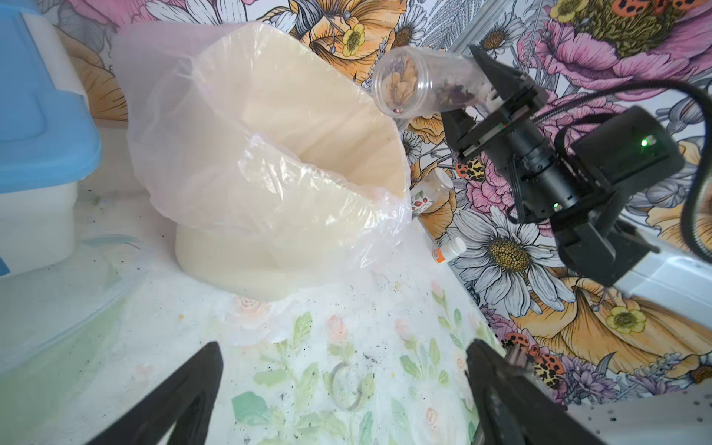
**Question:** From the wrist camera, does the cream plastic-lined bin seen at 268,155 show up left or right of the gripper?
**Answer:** left

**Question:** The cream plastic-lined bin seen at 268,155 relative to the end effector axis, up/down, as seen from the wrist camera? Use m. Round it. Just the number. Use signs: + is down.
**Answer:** -0.05

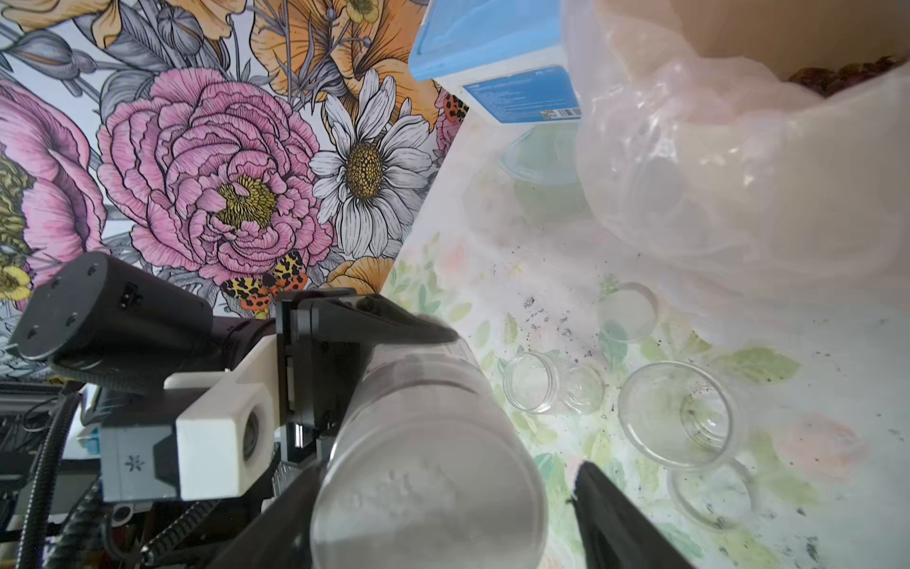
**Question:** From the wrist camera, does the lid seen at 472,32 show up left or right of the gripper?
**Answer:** right

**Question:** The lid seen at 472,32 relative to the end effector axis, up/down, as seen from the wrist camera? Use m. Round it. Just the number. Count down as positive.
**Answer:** -0.18

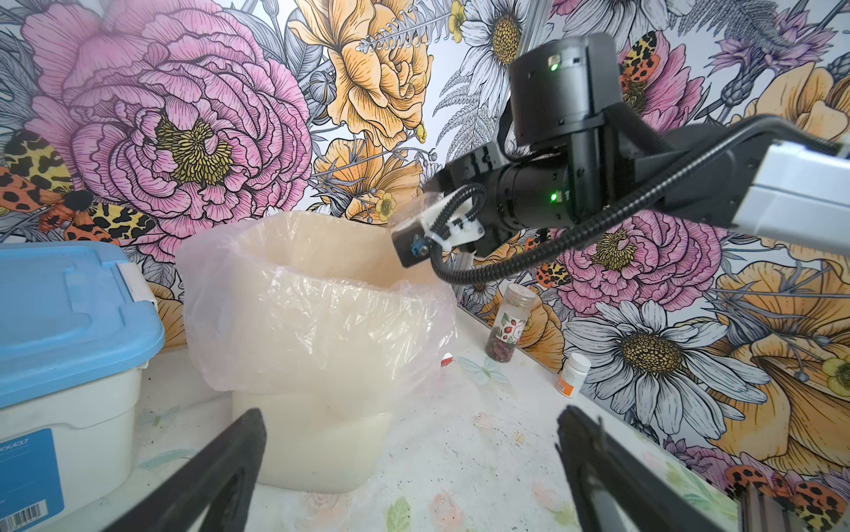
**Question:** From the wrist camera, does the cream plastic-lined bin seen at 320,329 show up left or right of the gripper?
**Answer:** left

